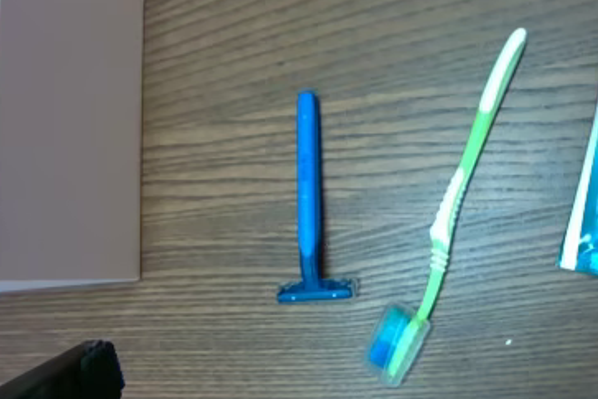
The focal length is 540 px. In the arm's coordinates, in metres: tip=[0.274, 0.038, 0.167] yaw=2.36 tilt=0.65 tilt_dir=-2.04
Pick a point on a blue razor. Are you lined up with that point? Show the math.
Blue razor: at (317, 289)
Where the gripper would land if it went straight down: (448, 311)
Error right in the image ≈ -0.065 m
Error up in the image ≈ 0.010 m
Image right, in the arm's axes = (cos(yaw), sin(yaw)) = (cos(2.36), sin(2.36)) = (-0.710, 0.704)
Image up, in the arm's axes = (-sin(yaw), cos(yaw)) = (-0.704, -0.710)
Move = error right × image right + error up × image up = -0.065 × (-0.710, 0.704) + 0.010 × (-0.704, -0.710) = (0.039, -0.053) m
New position = tip + move = (0.274, 0.038) + (0.039, -0.053) = (0.313, -0.015) m
Length of the move = √(0.039² + (-0.053)²) = 0.066 m
Lined up (within 0.02 m)? 0.066 ≥ 0.02, so no
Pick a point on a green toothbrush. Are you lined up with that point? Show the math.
Green toothbrush: at (401, 333)
Where the gripper would land if it went straight down: (448, 311)
Error right in the image ≈ -0.021 m
Error up in the image ≈ -0.010 m
Image right, in the arm's axes = (cos(yaw), sin(yaw)) = (cos(2.36), sin(2.36)) = (-0.710, 0.704)
Image up, in the arm's axes = (-sin(yaw), cos(yaw)) = (-0.704, -0.710)
Move = error right × image right + error up × image up = -0.021 × (-0.710, 0.704) + (-0.010) × (-0.704, -0.710) = (0.022, -0.008) m
New position = tip + move = (0.274, 0.038) + (0.022, -0.008) = (0.296, 0.030) m
Length of the move = √(0.022² + (-0.008)²) = 0.023 m
Lined up (within 0.02 m)? 0.023 ≥ 0.02, so no
